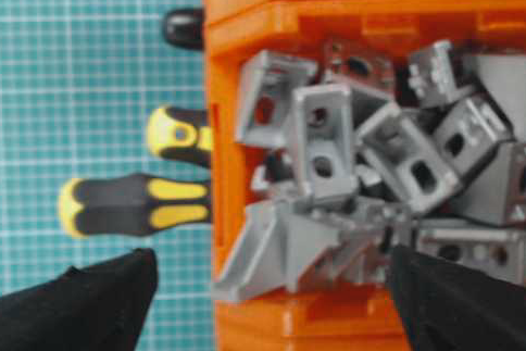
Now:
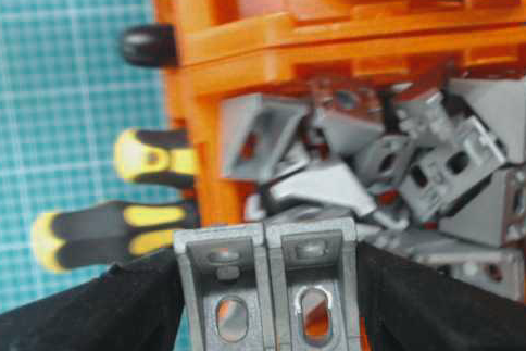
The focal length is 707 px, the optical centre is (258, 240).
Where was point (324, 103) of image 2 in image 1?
[333, 66]
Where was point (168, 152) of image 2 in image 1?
[197, 129]
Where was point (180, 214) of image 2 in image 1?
[202, 192]
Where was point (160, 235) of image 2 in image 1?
[179, 210]
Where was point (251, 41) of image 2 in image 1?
out of view
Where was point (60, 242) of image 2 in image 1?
[81, 207]
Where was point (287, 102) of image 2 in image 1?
[296, 62]
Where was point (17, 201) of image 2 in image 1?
hidden
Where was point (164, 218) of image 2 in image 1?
[186, 194]
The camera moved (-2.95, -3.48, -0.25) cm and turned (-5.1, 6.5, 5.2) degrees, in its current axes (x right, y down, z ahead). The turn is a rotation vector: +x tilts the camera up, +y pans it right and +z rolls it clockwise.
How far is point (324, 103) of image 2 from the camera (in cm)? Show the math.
Match in image 1: (333, 66)
Lens distortion: small
With the camera's turn undone = (333, 66) rotated by (5.1, -6.5, -5.2) degrees = (234, -4)
Parallax in y = -4 - 103 = -107 px
Pixels from centre = -4 - 240 = -244 px
Depth = (focal length * move down - pixels from centre * move ahead) / parallax = (707 * (-3.48) - (-244) * (-0.25)) / (-107) = (-2460.36 - 61) / (-107) = -2521.36 / (-107) = 23.6 cm
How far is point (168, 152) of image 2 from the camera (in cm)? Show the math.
Match in image 1: (197, 129)
Lens distortion: small
With the camera's turn undone = (197, 129) rotated by (5.1, -6.5, -5.2) degrees = (100, 71)
Parallax in y = 71 - 152 = -81 px
Pixels from centre = 71 - 240 = -169 px
Depth = (focal length * move down - pixels from centre * move ahead) / parallax = (707 * (-3.48) - (-169) * (-0.25)) / (-81) = (-2460.36 - 42.25) / (-81) = -2502.61 / (-81) = 30.9 cm
